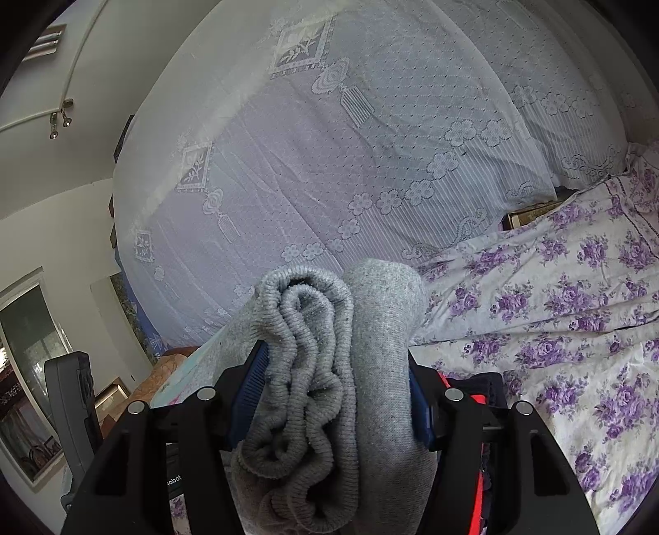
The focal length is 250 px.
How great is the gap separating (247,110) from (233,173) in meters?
0.167

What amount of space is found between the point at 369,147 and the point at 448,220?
7.34 inches

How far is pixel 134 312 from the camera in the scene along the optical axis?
140.0cm

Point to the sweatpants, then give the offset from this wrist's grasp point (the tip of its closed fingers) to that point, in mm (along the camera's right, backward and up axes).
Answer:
(371,371), offset (13, 45, 5)

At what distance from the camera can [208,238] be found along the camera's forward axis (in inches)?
26.72

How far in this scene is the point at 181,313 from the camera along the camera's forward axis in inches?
35.35

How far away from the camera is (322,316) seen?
0.093 meters

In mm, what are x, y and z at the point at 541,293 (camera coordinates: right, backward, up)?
(277, -249, -17)

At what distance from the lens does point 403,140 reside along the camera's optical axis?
1.174 feet

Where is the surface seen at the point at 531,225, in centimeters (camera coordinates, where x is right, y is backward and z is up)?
(30.6, -29.3, 8.5)

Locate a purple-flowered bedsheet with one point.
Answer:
[556,313]

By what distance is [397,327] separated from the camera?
0.092 m

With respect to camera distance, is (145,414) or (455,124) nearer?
(145,414)

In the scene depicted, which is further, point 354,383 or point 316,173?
point 316,173

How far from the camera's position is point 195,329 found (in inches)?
36.39

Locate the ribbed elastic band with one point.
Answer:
(301, 371)

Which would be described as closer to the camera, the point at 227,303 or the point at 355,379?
the point at 355,379

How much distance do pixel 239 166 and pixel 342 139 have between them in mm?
281

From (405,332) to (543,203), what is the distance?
39.8 cm

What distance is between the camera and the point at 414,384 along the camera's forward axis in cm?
8.1
